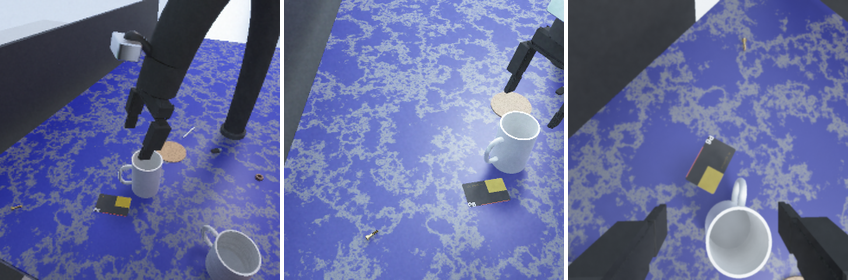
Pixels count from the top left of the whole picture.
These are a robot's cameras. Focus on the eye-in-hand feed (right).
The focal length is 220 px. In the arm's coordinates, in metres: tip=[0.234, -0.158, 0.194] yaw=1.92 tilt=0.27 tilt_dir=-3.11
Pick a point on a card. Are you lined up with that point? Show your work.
Card: at (710, 164)
Spot straight below the gripper: (712, 200)
Offset right in the picture ≈ -0.002 m
Offset up in the picture ≈ 0.058 m
Picture right, in the arm's axes = (cos(yaw), sin(yaw)) = (cos(1.92), sin(1.92)) = (-0.342, 0.940)
Picture up, in the arm's axes = (-sin(yaw), cos(yaw)) = (-0.940, -0.342)
Move = offset right × picture right + offset up × picture up = -0.002 × (-0.342, 0.940) + 0.058 × (-0.940, -0.342) = (-0.054, -0.022) m
Target = tip + move = (0.234, -0.158) + (-0.054, -0.022) = (0.180, -0.180) m
Length of the move = √((-0.054)² + (-0.022)²) = 0.058 m
Lined up (within 0.02 m)? 0.058 ≥ 0.02, so no
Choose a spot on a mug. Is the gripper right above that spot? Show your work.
Mug: at (737, 235)
Spot straight below the gripper: (712, 200)
Offset right in the picture ≈ 0.040 m
Offset up in the picture ≈ -0.056 m
Picture right, in the arm's axes = (cos(yaw), sin(yaw)) = (cos(1.92), sin(1.92)) = (-0.342, 0.940)
Picture up, in the arm's axes = (-sin(yaw), cos(yaw)) = (-0.940, -0.342)
Move = offset right × picture right + offset up × picture up = 0.040 × (-0.342, 0.940) + (-0.056) × (-0.940, -0.342) = (0.039, 0.057) m
Target = tip + move = (0.234, -0.158) + (0.039, 0.057) = (0.273, -0.101) m
Length of the move = √(0.039² + 0.057²) = 0.069 m
Lined up (within 0.02 m)? 0.069 ≥ 0.02, so no
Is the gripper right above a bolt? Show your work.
Bolt: at (744, 44)
Spot straight below the gripper: (712, 200)
Offset right in the picture ≈ 0.063 m
Offset up in the picture ≈ 0.288 m
Picture right, in the arm's axes = (cos(yaw), sin(yaw)) = (cos(1.92), sin(1.92)) = (-0.342, 0.940)
Picture up, in the arm's axes = (-sin(yaw), cos(yaw)) = (-0.940, -0.342)
Move = offset right × picture right + offset up × picture up = 0.063 × (-0.342, 0.940) + 0.288 × (-0.940, -0.342) = (-0.292, -0.039) m
Target = tip + move = (0.234, -0.158) + (-0.292, -0.039) = (-0.058, -0.197) m
Length of the move = √((-0.292)² + (-0.039)²) = 0.295 m
Lined up (within 0.02 m)? 0.295 ≥ 0.02, so no
